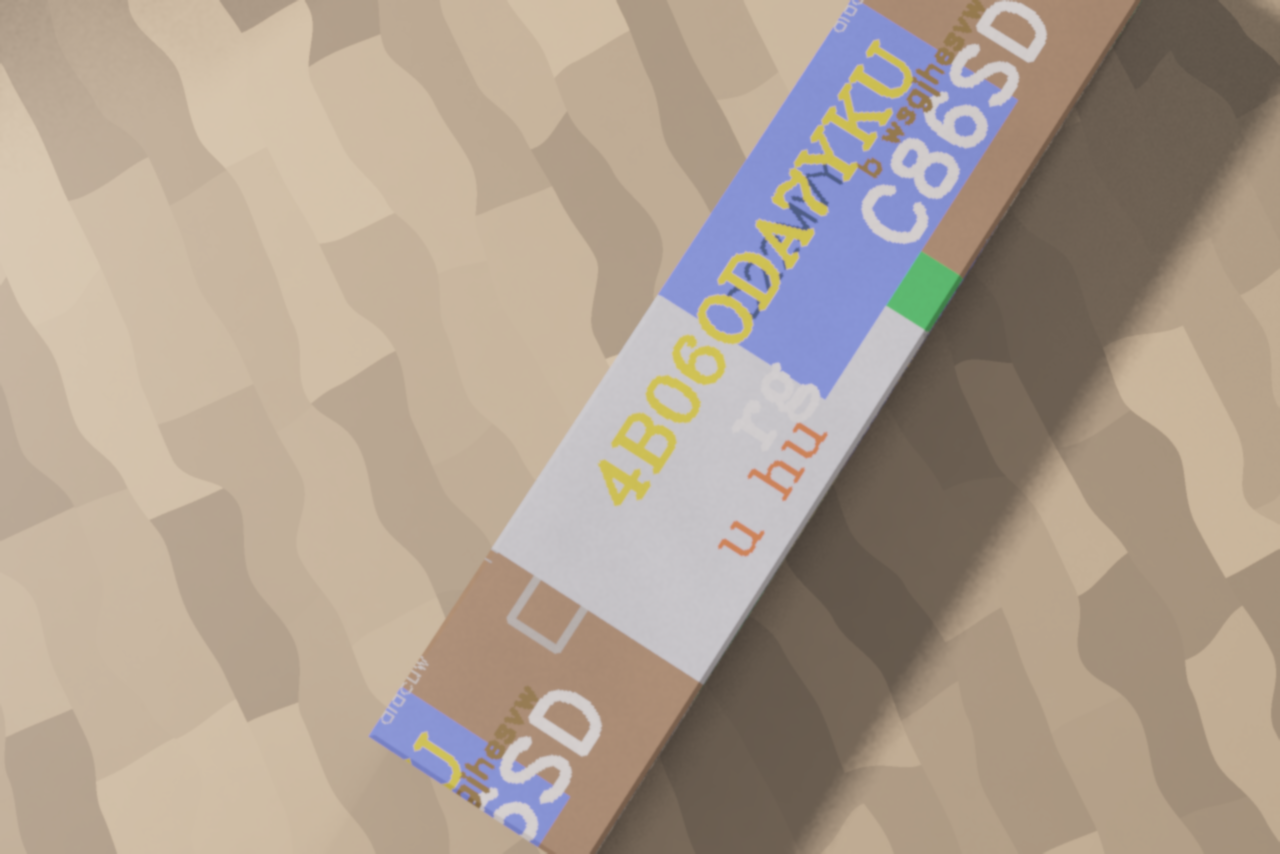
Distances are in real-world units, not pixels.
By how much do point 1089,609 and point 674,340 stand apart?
9.7cm

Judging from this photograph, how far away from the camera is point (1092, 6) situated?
0.473 metres

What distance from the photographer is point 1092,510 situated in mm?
509

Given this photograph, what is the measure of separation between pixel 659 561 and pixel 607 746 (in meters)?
0.031

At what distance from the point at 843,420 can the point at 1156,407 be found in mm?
77

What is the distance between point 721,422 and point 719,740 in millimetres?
69

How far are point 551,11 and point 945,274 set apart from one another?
0.100 metres

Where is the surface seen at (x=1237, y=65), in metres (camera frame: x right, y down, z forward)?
(0.109, -0.066, 0.521)

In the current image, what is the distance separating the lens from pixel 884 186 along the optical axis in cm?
46.9

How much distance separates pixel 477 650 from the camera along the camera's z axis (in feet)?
1.501

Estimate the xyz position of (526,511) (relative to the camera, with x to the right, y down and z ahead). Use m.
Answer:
(-0.018, 0.014, 0.461)

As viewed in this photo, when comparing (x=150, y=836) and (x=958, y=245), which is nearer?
(x=958, y=245)

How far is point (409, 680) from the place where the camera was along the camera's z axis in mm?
457

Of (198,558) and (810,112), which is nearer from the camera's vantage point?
(810,112)

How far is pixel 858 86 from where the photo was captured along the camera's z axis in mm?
471

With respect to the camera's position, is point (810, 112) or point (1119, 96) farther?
point (1119, 96)

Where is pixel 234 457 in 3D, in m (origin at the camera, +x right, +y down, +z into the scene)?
(-0.072, 0.005, 0.510)

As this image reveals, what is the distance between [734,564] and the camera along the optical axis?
1.508 feet

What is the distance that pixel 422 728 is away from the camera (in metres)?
0.456

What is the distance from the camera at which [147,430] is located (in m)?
0.510

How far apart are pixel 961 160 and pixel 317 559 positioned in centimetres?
13.5
